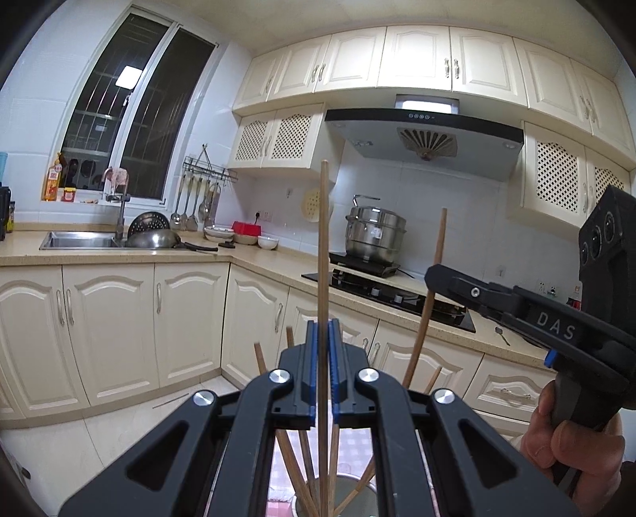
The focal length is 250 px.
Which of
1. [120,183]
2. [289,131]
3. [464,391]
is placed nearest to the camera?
[464,391]

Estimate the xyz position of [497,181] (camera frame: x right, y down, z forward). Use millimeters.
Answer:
(976, -465, 1035)

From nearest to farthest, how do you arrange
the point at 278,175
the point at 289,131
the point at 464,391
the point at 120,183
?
the point at 464,391
the point at 120,183
the point at 289,131
the point at 278,175

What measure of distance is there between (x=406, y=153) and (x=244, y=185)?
124.5 centimetres

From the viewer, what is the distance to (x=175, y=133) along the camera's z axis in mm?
1259

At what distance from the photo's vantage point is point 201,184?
1.49 meters

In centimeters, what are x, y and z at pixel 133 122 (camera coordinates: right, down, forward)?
(-114.8, -88.0, 97.2)

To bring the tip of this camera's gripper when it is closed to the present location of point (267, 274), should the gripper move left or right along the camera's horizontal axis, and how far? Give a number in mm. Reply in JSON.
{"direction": "left", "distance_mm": 237}

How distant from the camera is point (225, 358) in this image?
128.8 centimetres

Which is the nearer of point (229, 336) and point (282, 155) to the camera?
point (229, 336)

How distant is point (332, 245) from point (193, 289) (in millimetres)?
886

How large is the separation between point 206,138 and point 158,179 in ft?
1.43

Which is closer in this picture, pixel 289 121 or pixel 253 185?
pixel 289 121

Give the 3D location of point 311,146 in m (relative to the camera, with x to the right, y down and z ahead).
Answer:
(-0.051, -0.670, 1.253)

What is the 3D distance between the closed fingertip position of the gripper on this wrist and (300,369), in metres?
0.04

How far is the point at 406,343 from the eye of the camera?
0.79 meters

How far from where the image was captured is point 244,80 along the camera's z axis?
4.635 feet

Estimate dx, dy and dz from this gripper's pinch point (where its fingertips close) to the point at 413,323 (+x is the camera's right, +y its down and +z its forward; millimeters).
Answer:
(315, 159, 643)

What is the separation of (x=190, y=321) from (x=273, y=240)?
0.84 metres

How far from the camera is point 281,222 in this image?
1.76 m

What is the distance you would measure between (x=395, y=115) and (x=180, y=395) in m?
1.72

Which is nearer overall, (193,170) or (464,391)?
(464,391)

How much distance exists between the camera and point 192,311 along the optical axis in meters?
1.07

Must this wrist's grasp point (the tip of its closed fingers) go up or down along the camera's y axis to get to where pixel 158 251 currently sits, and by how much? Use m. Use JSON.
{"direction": "up", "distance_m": 0.099}

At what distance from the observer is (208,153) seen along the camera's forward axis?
4.775 ft

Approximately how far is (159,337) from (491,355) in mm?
1351

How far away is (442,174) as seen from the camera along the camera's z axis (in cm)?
120.4
